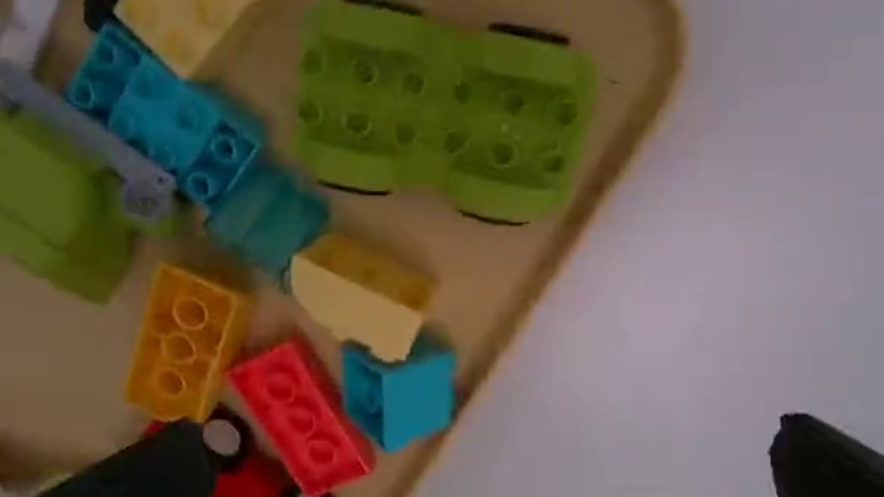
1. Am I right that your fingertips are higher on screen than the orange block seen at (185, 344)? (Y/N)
N.
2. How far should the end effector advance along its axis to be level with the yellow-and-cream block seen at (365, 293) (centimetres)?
9.5 cm.
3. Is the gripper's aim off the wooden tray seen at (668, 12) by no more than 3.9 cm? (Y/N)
N.
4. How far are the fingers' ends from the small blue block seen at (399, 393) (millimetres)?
119 mm.
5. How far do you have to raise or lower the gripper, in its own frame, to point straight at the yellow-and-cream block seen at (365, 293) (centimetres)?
2.9 cm down.
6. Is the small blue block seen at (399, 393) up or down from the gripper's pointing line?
Down.
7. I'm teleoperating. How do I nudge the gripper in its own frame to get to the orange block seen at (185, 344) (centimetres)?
11.5 cm left, then 5.9 cm down, then 10.8 cm forward.
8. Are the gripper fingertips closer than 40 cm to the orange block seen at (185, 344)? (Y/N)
Y.
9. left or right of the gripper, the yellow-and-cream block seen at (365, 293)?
Left.
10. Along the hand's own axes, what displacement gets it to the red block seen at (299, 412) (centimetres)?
7.7 cm left, then 9.2 cm down, then 10.7 cm forward.
